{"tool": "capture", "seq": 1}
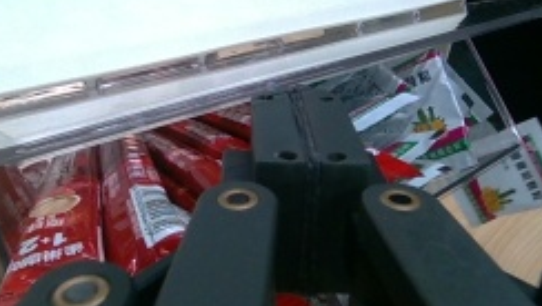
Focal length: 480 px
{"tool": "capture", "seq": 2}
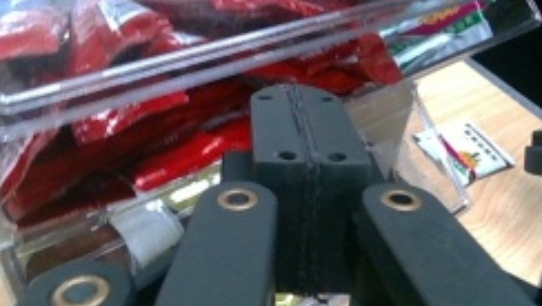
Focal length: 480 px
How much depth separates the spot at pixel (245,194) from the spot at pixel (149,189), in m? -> approx. 0.036 m
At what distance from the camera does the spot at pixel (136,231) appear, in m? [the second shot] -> approx. 0.246 m
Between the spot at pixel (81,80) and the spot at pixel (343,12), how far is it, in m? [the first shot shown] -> approx. 0.129 m
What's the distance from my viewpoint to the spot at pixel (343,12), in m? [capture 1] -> approx. 0.229 m
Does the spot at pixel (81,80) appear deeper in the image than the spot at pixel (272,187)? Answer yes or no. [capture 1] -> yes
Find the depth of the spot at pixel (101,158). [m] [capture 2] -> approx. 0.110 m
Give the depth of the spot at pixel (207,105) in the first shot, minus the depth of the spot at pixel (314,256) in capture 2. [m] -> 0.067 m
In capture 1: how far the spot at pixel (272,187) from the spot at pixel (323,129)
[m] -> approx. 0.021 m
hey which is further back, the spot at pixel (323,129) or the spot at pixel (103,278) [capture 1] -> the spot at pixel (323,129)
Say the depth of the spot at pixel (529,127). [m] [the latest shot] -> approx. 0.537 m
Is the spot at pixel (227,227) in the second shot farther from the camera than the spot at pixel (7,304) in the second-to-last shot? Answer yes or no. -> no
